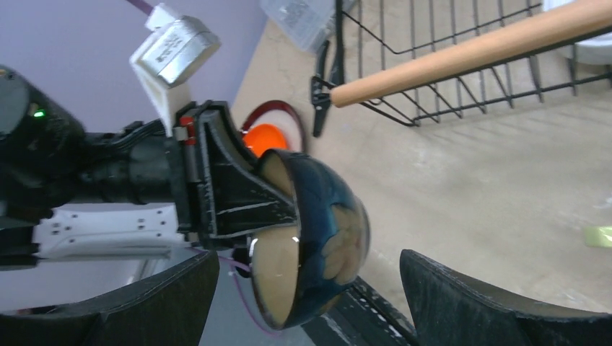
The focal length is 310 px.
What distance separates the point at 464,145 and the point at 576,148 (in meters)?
0.108

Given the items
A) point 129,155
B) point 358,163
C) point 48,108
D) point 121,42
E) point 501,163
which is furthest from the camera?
point 121,42

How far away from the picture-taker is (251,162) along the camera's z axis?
10.30 inches

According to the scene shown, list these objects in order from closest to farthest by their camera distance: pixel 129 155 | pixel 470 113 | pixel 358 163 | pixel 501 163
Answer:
pixel 129 155 < pixel 501 163 < pixel 470 113 < pixel 358 163

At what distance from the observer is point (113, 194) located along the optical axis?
0.232m

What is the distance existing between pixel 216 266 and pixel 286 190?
0.396 feet

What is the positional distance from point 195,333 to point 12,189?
0.586ft

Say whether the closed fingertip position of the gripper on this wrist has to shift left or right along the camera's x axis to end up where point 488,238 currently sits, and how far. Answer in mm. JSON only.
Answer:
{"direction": "right", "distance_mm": 203}

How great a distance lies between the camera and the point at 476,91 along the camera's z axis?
0.379 m

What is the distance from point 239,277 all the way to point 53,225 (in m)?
0.313

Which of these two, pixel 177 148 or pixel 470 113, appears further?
pixel 470 113

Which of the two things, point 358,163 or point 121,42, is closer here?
point 358,163

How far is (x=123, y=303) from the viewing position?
7.7cm

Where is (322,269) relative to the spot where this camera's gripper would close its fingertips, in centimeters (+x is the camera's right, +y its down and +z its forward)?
(0.8, 1.4, 2.4)

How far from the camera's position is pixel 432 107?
0.417m

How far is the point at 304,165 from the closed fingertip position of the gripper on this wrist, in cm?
6.4

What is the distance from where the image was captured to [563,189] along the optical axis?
31.4 cm

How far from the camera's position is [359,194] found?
0.474 m

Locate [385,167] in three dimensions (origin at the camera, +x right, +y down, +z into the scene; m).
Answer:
(0.106, -0.014, 0.452)

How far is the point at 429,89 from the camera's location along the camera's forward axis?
1.392 feet

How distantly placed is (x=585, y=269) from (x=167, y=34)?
1.329 ft

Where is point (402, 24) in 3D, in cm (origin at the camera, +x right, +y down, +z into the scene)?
(13.7, -22.9, 46.9)

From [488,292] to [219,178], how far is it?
19.9 cm

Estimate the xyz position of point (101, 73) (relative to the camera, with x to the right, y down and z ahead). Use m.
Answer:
(-0.389, -0.191, 0.573)

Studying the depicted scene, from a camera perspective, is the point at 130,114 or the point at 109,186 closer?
the point at 109,186

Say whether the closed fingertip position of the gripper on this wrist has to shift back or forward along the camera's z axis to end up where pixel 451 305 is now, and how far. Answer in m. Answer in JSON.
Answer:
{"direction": "back", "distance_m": 0.055}

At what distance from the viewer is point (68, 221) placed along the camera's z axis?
1.405ft
